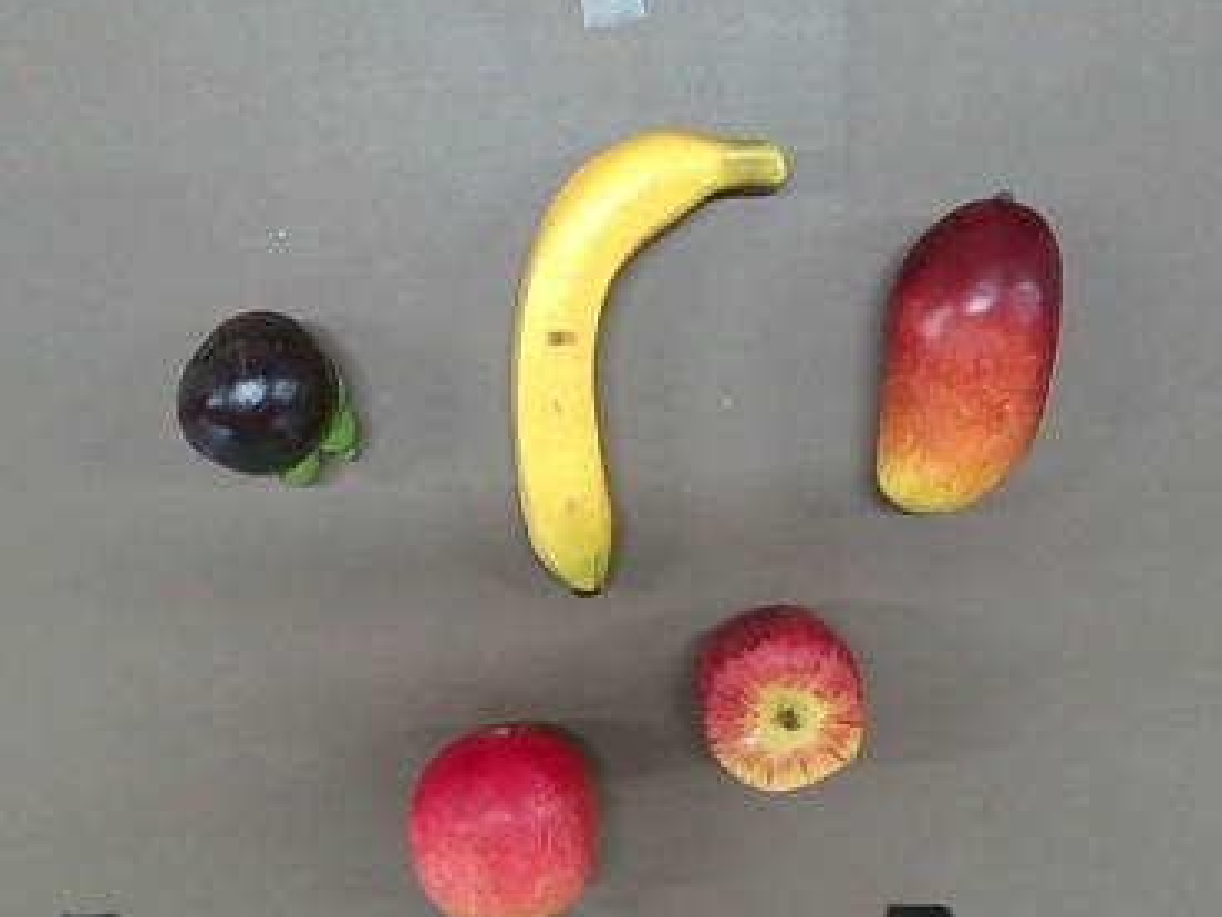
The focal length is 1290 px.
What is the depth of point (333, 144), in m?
0.511
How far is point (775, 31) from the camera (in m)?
0.499
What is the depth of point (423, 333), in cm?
52.3
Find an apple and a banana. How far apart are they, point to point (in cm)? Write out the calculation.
Apple: at (778, 689), depth ≈ 48.3 cm
Banana: at (645, 181), depth ≈ 47.9 cm
Difference across the image ≈ 19.6 cm
Depth difference = 48.3 - 47.9 = 0.4 cm
Distance = √(difference across the image² + depth difference²) = √(19.6² + 0.4²) = 19.6 cm
